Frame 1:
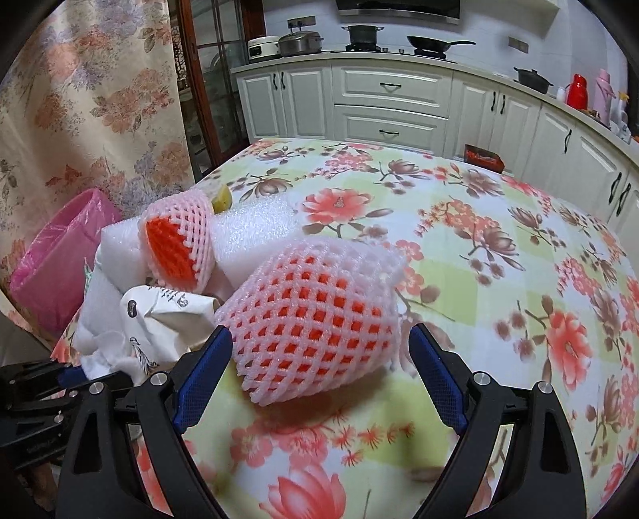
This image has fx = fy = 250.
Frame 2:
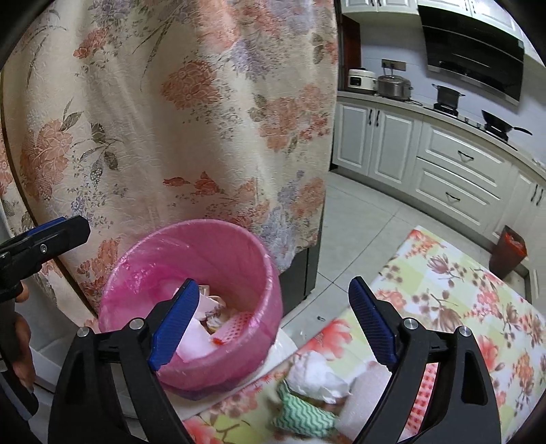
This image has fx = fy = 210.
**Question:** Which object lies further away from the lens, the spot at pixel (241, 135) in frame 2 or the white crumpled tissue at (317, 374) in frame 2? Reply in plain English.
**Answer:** Looks like the spot at pixel (241, 135) in frame 2.

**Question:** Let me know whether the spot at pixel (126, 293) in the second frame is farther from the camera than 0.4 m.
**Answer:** no

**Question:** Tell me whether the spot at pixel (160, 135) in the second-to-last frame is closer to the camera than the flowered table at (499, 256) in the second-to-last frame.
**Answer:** no

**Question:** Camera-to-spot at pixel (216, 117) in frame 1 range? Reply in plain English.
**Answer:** Maybe 1.648 m.

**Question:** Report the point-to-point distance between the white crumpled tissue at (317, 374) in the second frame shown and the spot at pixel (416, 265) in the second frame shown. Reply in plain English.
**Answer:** It comes to 0.262 m.

